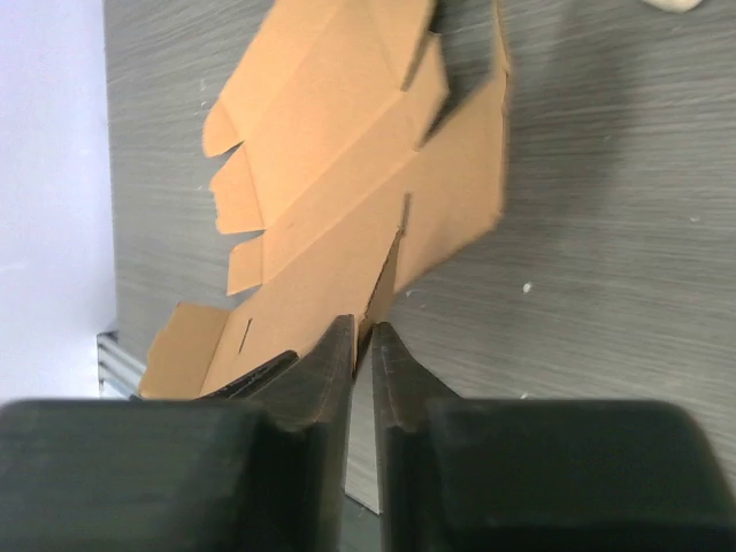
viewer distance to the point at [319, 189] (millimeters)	337
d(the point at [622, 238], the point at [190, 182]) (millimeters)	408
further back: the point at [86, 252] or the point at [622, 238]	point at [86, 252]
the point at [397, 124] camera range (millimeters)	285
